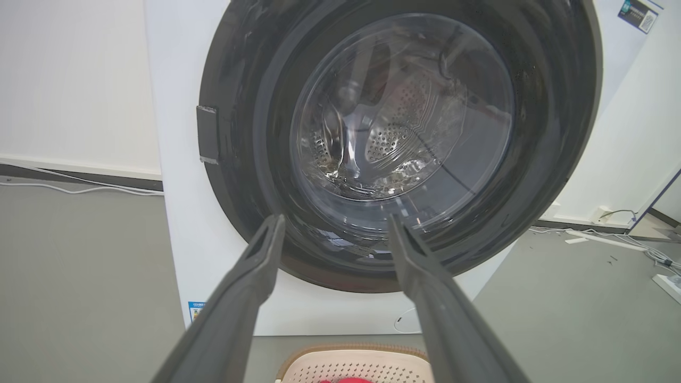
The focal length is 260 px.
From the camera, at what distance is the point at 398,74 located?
315mm

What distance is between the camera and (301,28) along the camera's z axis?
24.1cm

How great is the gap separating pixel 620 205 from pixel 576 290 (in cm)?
61.7

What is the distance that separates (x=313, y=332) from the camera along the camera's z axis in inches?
20.68

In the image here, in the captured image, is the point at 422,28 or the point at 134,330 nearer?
the point at 422,28

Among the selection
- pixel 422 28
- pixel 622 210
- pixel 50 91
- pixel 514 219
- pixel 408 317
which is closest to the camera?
pixel 422 28

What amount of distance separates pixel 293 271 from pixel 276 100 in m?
0.244

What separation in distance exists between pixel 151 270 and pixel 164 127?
1.737 ft

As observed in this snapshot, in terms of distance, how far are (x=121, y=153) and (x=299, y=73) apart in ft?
3.319

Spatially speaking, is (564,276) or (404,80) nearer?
(404,80)

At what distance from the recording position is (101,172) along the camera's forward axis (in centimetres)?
94.9

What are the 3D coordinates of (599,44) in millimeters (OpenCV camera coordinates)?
(284, -153, 263)

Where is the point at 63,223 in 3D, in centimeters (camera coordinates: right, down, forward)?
(-79.9, 11.2, 71.4)

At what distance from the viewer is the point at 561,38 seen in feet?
0.850

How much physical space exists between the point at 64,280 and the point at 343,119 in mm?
751

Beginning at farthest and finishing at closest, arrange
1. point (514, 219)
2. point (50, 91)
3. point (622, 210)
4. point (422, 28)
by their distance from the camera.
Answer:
point (622, 210) > point (50, 91) > point (514, 219) > point (422, 28)

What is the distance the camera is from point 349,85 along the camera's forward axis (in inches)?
12.18

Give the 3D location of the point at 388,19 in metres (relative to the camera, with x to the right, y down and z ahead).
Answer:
(0.049, -0.164, 0.253)

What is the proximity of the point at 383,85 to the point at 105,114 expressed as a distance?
1016 millimetres

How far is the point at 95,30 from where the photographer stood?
727mm

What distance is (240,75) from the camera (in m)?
0.251

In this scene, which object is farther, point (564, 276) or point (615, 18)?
point (564, 276)

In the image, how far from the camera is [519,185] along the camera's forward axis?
0.361 m
